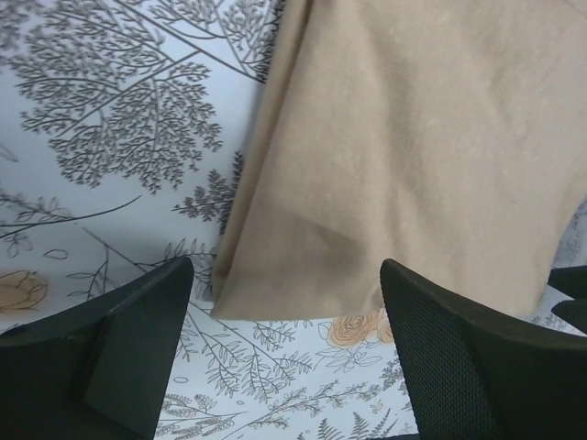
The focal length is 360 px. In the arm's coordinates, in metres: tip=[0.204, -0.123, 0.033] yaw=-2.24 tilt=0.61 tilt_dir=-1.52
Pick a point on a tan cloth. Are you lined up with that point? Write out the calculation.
Tan cloth: pixel (420, 139)
Spot straight below the gripper: (278, 261)
Offset right in the image ≈ 0.064 m
Offset up in the image ≈ 0.047 m
Image right, in the arm's axes = (cos(yaw), sin(yaw)) = (cos(-2.24), sin(-2.24)) = (-0.620, -0.784)
Image up, in the arm's axes = (-sin(yaw), cos(yaw)) = (0.784, -0.620)
Move = offset right × image right + offset up × image up = 0.064 × (-0.620, -0.784) + 0.047 × (0.784, -0.620) = (-0.003, -0.079) m
New position = tip + move = (0.204, -0.123) + (-0.003, -0.079) = (0.201, -0.202) m
Distance to move = √((-0.003)² + (-0.079)²) = 0.079 m
Lined up (within 0.02 m)? 0.079 ≥ 0.02, so no
